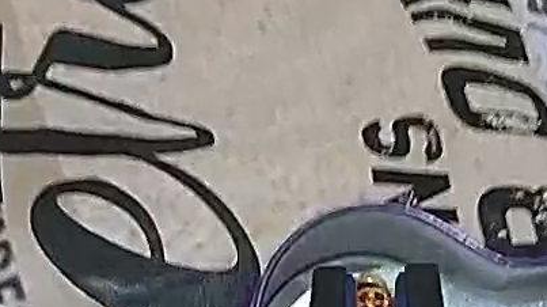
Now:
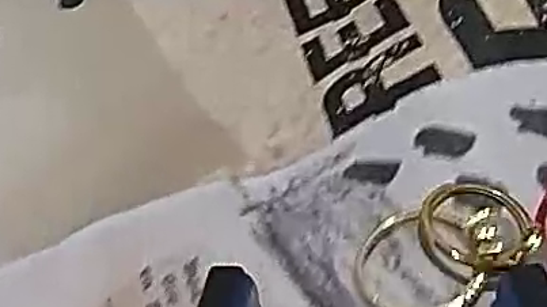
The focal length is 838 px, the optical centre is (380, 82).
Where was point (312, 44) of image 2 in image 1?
out of view
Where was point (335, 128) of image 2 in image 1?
out of view
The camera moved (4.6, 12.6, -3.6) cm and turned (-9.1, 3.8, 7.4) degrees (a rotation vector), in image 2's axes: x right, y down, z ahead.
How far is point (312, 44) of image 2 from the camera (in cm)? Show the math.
Same point in image 1: out of view, so can't triangulate
Estimated depth ≈ 18.0 cm
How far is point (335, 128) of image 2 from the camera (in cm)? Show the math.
Same point in image 1: out of view, so can't triangulate
Estimated depth ≈ 15.5 cm
